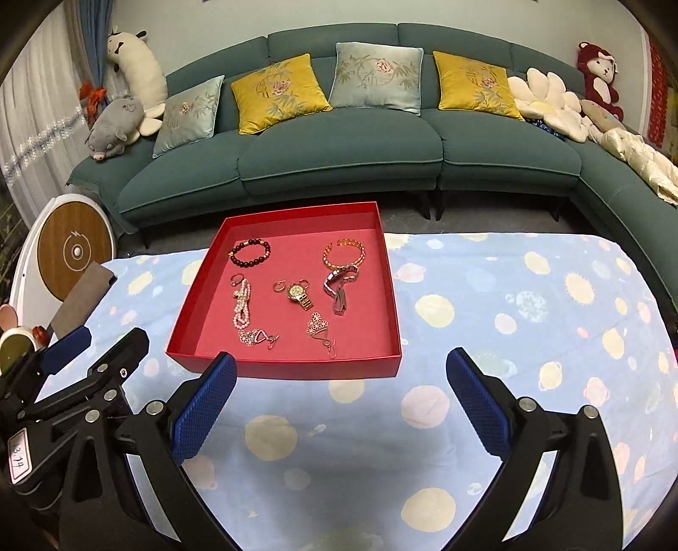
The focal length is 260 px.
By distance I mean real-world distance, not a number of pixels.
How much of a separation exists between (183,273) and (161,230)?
3.933 ft

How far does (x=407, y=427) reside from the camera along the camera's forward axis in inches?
8.00

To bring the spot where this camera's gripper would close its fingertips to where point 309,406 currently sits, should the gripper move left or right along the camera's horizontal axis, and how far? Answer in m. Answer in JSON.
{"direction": "left", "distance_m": 0.030}

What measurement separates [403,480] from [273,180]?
0.87m

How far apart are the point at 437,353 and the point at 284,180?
0.75 meters

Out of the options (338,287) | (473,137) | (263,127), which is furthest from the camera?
(263,127)

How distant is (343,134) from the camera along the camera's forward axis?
79.2 cm

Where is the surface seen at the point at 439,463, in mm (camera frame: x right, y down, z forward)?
(88, 166, 174)

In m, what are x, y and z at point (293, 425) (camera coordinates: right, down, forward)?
(-0.043, 0.142, 0.214)

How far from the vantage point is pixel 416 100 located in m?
0.93

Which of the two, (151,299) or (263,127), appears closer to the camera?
(151,299)

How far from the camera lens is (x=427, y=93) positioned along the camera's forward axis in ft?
3.16

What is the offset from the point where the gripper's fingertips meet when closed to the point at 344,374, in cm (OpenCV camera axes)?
(0.3, 5.5, 10.0)

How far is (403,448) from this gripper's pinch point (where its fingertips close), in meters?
0.14

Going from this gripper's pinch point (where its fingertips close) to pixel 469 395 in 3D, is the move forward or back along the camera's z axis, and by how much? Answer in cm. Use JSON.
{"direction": "back", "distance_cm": 4.7}

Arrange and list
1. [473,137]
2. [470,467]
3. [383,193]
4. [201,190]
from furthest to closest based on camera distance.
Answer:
[383,193] → [201,190] → [473,137] → [470,467]

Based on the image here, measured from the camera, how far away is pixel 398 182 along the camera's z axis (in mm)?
852

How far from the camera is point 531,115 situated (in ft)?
2.61

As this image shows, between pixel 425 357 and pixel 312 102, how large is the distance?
3.668ft

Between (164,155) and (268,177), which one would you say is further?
(164,155)

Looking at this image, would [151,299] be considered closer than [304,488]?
No

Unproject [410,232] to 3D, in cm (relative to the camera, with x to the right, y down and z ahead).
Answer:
(27.5, -16.6, 97.9)

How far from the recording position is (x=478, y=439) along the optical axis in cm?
18.0

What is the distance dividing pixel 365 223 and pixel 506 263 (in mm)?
220

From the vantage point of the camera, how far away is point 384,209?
109.7 cm

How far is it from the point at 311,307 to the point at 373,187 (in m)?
0.68

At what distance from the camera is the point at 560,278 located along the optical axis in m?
0.28
